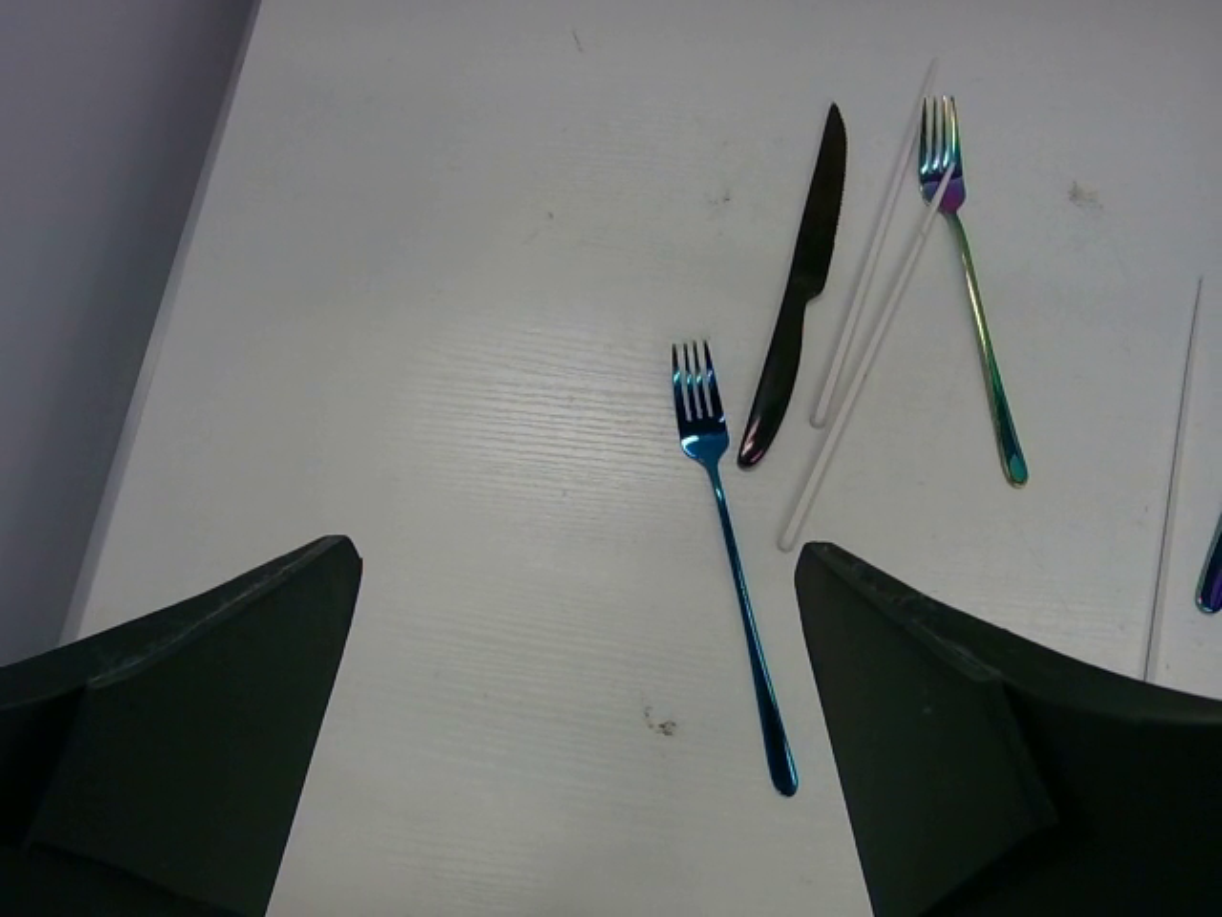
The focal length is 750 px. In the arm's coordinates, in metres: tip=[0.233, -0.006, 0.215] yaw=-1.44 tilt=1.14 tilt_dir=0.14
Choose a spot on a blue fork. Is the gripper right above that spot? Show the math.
Blue fork: at (734, 554)
Where the gripper would land: (597, 623)
Error right in the picture ≈ 0.065 m
Error up in the picture ≈ 0.032 m
Picture right, in the arm's axes = (cos(yaw), sin(yaw)) = (cos(-1.44), sin(-1.44)) = (0.130, -0.991)
Picture up, in the arm's axes = (-sin(yaw), cos(yaw)) = (0.991, 0.130)
Move = error right × picture right + error up × picture up = 0.065 × (0.130, -0.991) + 0.032 × (0.991, 0.130) = (0.040, -0.060) m
New position = tip + move = (0.233, -0.006) + (0.040, -0.060) = (0.273, -0.066) m
Distance to move = √(0.040² + (-0.060)²) = 0.072 m
Lined up (within 0.02 m)? 0.072 ≥ 0.02, so no
